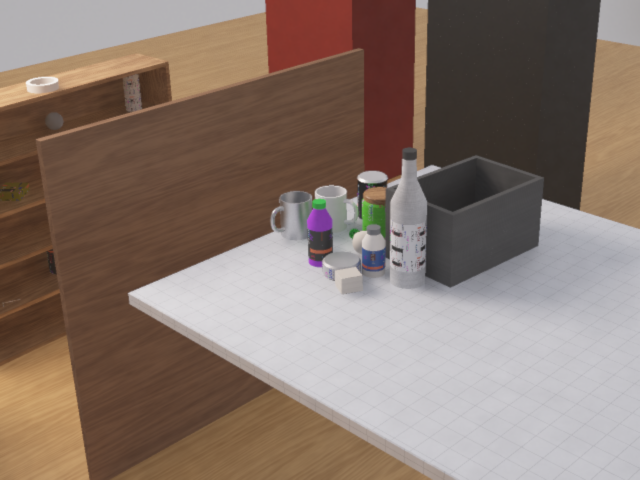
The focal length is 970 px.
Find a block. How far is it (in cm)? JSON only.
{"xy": [348, 280], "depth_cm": 204.4}
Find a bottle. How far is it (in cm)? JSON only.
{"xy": [373, 252], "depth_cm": 209.3}
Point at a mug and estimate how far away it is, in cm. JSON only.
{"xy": [337, 206], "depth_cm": 230.6}
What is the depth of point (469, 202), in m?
2.331
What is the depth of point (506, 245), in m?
2.158
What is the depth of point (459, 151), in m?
3.694
